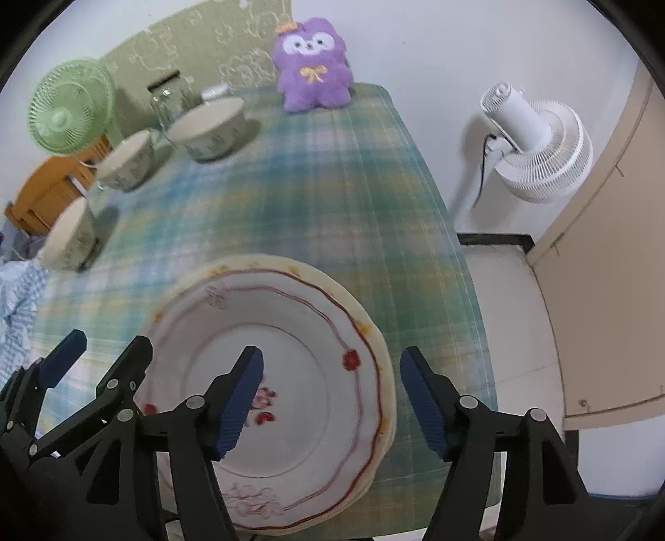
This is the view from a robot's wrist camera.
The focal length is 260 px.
Camera distance of the surface at (434, 299), in inches? Answer in JSON.
Answer: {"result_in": 8.4}
How far does the surface at (306, 484) sit from the surface at (397, 75), in inches? Answer in JSON.
Answer: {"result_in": 27.1}
What distance separates the surface at (289, 262) from the camera, in inches? Answer in JSON.
Answer: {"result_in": 7.5}
Taking depth into account, what's the distance between the surface at (507, 254) and the surface at (289, 262), in inches? Answer in JSON.
Answer: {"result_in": 49.4}
closer to camera: the surface at (474, 334) or the surface at (397, 75)? Answer in JSON.
Answer: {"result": "surface at (474, 334)"}
Next: the surface at (535, 282) or the surface at (306, 484), which is closer to the camera? Answer in JSON.
Answer: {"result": "surface at (306, 484)"}
Find the distance between the surface at (535, 282) and the surface at (434, 299). Measure in inches. Answer in JSON.
Answer: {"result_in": 46.8}
Quick sanity check: the surface at (507, 254) more than 20 inches out from the camera? Answer in JSON.
Answer: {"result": true}
